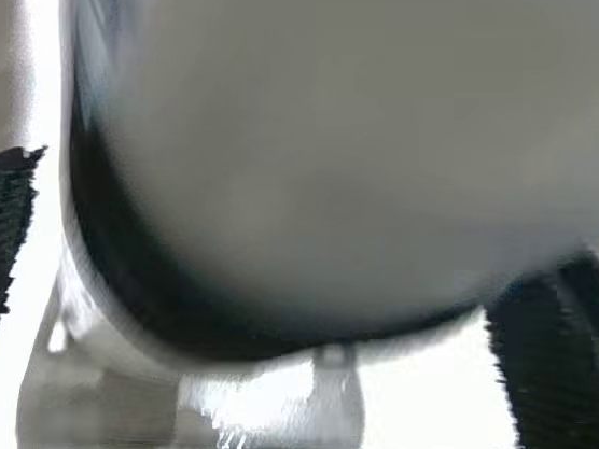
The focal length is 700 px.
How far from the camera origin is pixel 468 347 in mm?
272

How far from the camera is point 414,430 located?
0.846ft

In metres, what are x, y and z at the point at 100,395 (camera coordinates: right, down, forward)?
(-0.067, 0.058, 0.227)

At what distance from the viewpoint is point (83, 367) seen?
0.746ft

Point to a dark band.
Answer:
(181,304)

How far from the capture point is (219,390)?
0.786 ft

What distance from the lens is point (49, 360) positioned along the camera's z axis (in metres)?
0.22

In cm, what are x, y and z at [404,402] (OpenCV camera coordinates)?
(3.6, 6.4, 25.9)

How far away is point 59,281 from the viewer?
23.2cm

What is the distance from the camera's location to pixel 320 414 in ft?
0.82

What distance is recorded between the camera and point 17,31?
25.9cm
